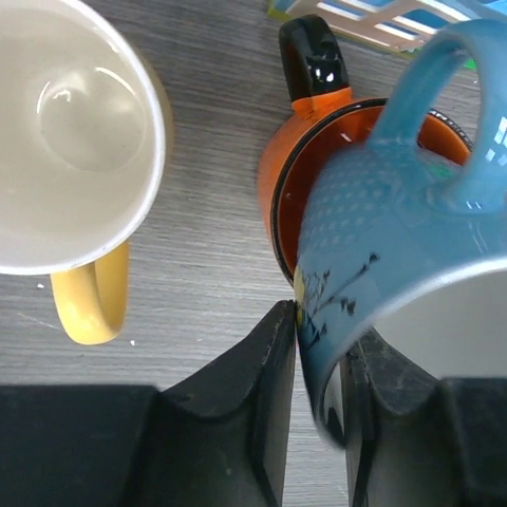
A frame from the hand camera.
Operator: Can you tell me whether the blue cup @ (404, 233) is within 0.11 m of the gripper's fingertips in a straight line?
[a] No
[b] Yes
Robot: [b]
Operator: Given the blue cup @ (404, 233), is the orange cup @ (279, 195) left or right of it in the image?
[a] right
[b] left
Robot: [b]
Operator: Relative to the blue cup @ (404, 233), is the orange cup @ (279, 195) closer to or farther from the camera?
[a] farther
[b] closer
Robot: [a]
